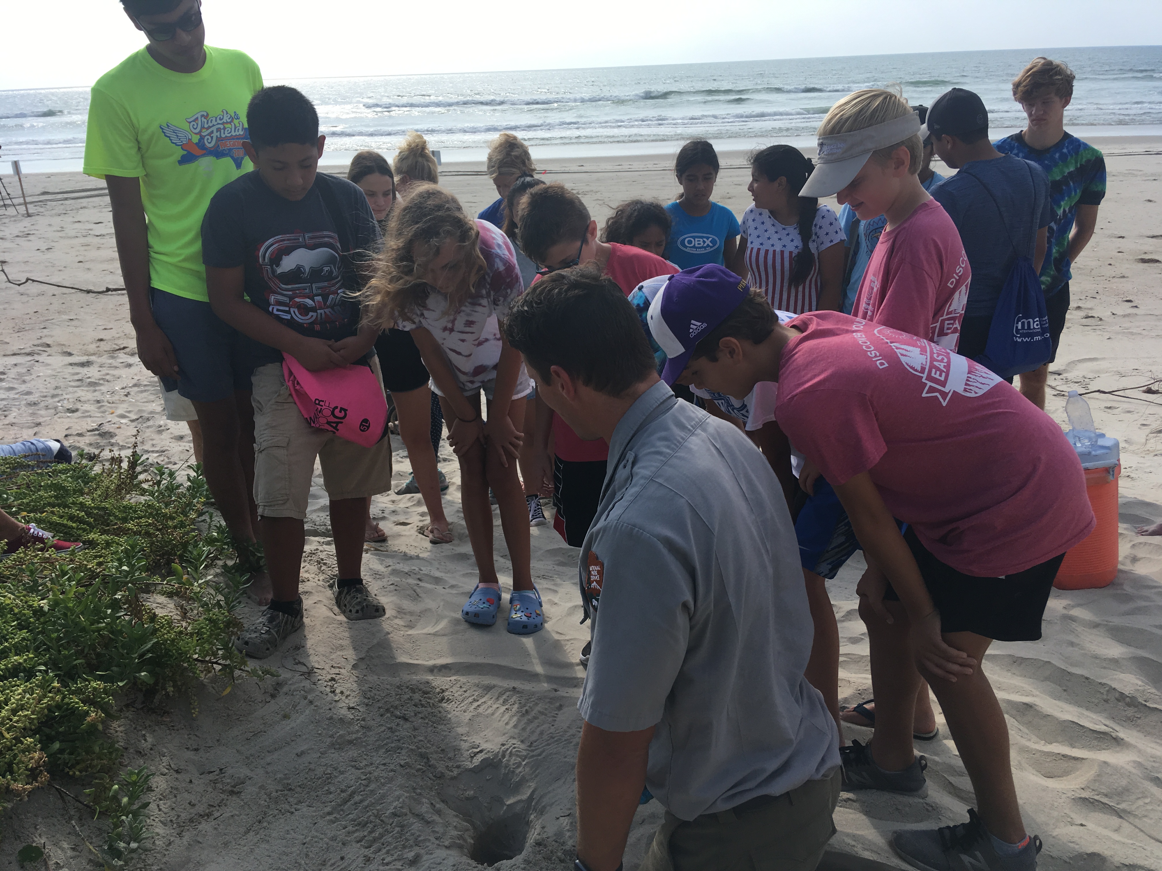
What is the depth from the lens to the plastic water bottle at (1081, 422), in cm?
366.0
